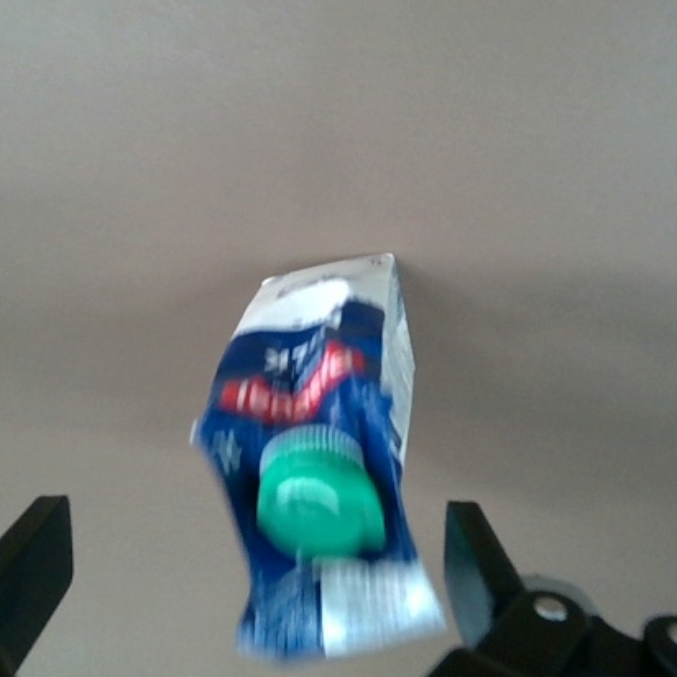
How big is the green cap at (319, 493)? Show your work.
Physical size ≈ 3.5 cm
Endpoints: (317, 427), (322, 556)
Size in pixels = √((322 - 317)² + (556 - 427)²) = 129 px
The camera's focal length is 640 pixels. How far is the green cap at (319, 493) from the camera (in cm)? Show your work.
Depth = focal length × physical size / size in pixels = 640 × 3.5 / 129 = 17.4 cm
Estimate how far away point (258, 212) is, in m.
0.349
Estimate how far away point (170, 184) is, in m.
0.351
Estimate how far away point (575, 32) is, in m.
0.310
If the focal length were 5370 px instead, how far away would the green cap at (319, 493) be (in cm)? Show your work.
Depth = focal length × physical size / size in pixels = 5370 × 3.5 / 129 = 145.7 cm
